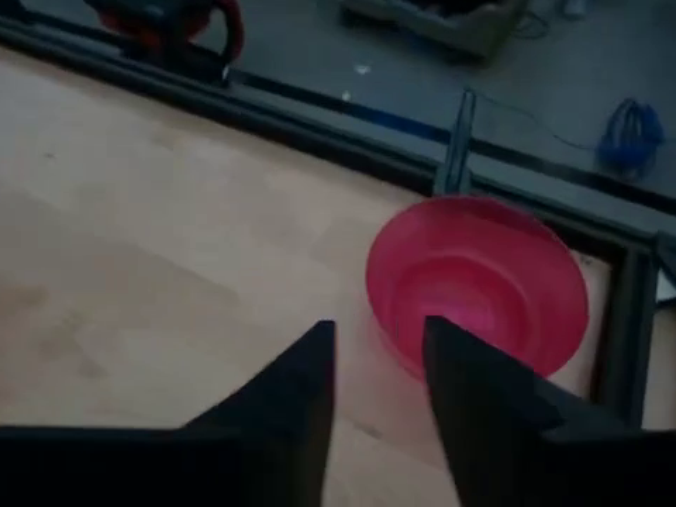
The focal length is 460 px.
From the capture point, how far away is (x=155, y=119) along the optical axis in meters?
0.381

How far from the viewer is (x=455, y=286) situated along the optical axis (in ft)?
0.920

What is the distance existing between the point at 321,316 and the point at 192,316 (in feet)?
0.261

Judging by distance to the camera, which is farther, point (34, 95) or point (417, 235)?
point (34, 95)

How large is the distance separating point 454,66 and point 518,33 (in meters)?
0.396

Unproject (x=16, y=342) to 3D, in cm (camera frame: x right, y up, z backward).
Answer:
(-19.2, -5.3, -27.0)

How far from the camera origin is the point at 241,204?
33.0cm

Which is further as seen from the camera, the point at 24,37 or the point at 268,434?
the point at 24,37

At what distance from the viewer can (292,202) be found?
1.090 ft

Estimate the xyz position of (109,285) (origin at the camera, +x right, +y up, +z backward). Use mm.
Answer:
(-147, -20, -293)

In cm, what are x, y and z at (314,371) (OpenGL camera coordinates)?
(-0.4, -1.9, -7.5)

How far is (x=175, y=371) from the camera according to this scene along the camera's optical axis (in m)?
0.262

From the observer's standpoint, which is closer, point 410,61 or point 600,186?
point 600,186

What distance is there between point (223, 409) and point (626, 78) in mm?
2171

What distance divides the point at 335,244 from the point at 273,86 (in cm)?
154.8

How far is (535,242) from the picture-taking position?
0.895ft

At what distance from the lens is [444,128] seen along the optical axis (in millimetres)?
1595

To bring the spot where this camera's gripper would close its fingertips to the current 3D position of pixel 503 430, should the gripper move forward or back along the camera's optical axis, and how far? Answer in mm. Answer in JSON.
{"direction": "back", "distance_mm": 44}

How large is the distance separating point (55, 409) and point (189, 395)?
0.073 meters

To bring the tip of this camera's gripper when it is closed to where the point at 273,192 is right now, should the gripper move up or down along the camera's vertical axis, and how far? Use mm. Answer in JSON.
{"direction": "up", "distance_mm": 64}

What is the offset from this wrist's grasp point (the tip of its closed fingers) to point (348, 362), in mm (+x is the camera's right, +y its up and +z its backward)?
(-4, -44, -157)

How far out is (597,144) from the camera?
156.1 centimetres

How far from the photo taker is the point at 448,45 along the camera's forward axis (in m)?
1.791

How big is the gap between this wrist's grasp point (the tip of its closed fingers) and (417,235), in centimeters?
18.4

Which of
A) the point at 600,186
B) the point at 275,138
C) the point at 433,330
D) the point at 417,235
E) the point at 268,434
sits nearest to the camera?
the point at 268,434

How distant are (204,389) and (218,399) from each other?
0.010 metres

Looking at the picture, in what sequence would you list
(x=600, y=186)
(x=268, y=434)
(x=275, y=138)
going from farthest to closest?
(x=600, y=186)
(x=275, y=138)
(x=268, y=434)
